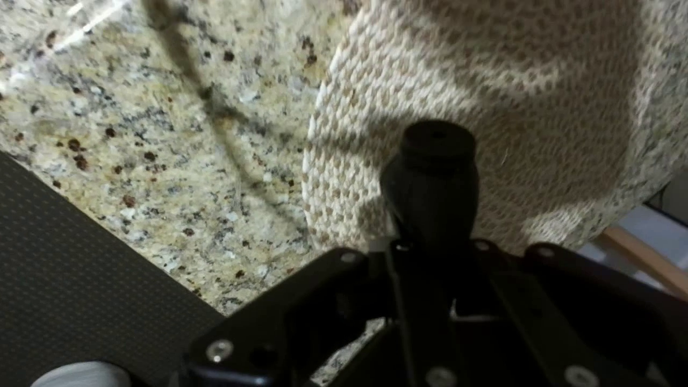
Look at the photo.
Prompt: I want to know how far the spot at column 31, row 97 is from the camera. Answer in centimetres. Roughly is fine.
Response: It's roughly 21 centimetres from the lens.

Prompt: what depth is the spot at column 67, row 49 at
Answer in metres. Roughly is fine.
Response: 0.21 metres, roughly.

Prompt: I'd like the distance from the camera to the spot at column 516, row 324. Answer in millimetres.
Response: That's 86 millimetres.

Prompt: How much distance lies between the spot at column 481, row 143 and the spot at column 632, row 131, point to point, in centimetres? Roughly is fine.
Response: approx 21 centimetres

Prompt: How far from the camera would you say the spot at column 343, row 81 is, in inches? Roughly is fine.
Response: Approximately 11 inches.

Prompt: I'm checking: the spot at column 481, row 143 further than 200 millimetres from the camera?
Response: yep

